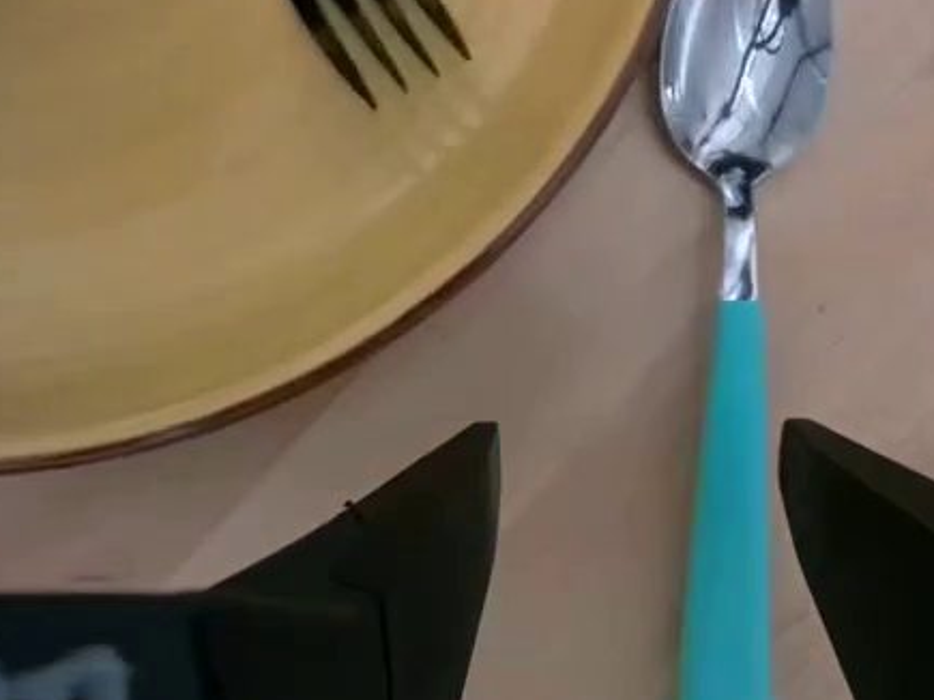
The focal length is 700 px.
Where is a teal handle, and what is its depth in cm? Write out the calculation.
Location: (726, 501)
Edges: (694, 505), (767, 505)
Size in the image = 767 - 694 = 73 px
True size ≈ 1.6 cm
Depth = focal length * true size / size in the image = 700 * 1.6 / 73 = 15.3 cm
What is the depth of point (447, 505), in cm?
7.6
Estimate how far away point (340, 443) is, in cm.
14.7
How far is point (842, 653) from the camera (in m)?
0.09
